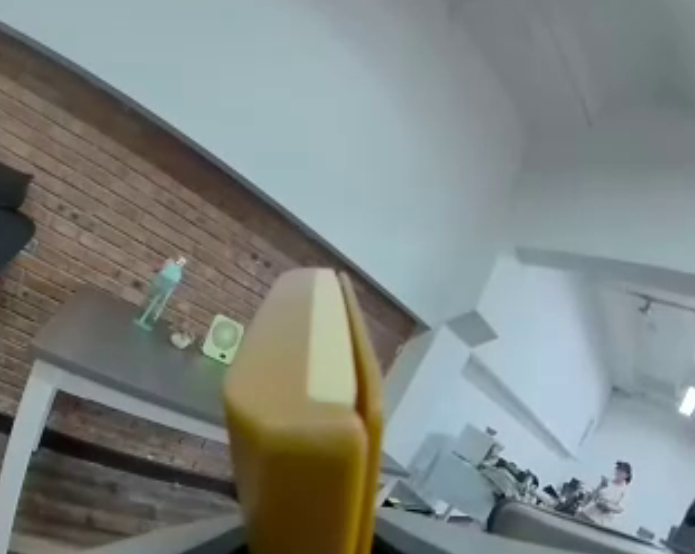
The point at 325,54 sits 1.44 meters from the camera.
The point at 535,300 sits 2.79 meters from the camera.
The point at 604,416 sits 5.14 meters from the camera.
The point at 570,316 sits 3.38 meters from the camera.
The point at 220,287 sits 1.43 meters from the camera.
The point at 177,52 sits 1.09 meters from the camera.
From where the picture was taken, the point at 577,345 is about 3.68 meters away.
